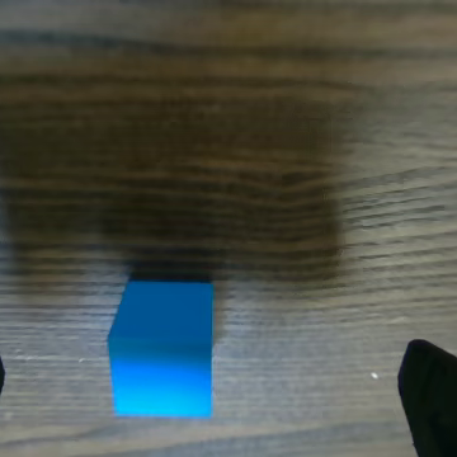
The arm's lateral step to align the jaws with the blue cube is one centimetre to the left.
